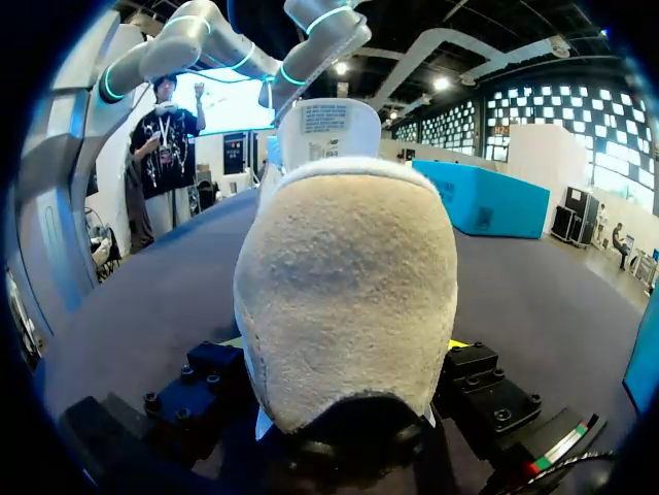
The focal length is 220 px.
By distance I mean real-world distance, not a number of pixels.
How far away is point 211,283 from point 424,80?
7.342m

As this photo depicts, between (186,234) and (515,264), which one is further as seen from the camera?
(186,234)

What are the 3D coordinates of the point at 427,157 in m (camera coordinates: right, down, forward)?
(2.729, -3.130, 6.175)

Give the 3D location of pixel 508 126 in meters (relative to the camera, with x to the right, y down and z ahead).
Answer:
(4.464, -3.457, 3.833)

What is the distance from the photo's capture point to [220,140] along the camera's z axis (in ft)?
12.181

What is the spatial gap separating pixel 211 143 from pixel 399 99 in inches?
244.22

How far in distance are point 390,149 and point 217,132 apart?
6.073m

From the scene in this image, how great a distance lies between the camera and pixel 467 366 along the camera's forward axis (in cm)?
6.6

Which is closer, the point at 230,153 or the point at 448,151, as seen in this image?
the point at 230,153

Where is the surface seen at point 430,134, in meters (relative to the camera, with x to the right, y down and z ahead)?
(3.051, -4.171, 6.334)

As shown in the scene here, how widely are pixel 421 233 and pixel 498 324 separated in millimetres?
182

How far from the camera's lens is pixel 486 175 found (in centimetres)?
34.1

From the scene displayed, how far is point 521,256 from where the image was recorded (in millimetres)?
309

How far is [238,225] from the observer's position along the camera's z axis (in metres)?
0.397

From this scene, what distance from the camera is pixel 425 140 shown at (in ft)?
21.334

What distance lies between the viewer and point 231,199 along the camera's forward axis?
656mm

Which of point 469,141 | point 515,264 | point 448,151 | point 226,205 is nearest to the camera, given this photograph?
point 515,264

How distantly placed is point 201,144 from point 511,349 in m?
4.564

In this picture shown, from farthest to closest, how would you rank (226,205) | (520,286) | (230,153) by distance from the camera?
1. (230,153)
2. (226,205)
3. (520,286)

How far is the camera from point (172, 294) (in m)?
0.180

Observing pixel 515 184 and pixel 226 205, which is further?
pixel 226 205

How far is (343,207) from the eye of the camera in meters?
0.053

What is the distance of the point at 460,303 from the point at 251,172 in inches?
168.47
